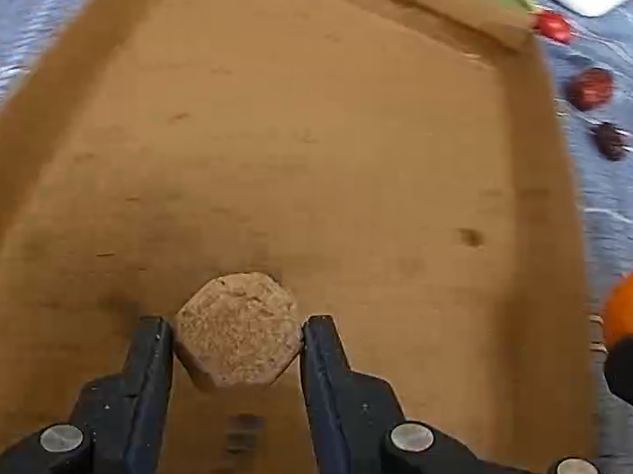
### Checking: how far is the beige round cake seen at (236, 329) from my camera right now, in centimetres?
11.5

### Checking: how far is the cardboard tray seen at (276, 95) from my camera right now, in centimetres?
23.9

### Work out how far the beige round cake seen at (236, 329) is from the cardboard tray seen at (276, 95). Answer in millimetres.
144

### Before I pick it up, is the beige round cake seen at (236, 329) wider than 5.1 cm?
No

